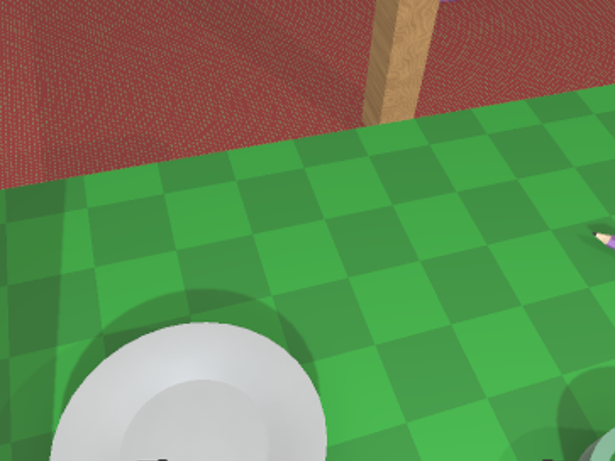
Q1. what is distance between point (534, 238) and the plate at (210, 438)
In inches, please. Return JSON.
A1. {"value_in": 11.6}

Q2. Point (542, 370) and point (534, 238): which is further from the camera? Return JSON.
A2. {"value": "point (534, 238)"}

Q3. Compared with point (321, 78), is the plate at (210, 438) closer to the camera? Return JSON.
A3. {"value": true}

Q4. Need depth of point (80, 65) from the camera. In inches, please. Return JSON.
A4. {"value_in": 79.3}

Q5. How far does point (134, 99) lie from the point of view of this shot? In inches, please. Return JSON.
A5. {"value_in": 75.5}

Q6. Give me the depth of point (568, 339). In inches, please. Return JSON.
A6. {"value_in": 15.9}

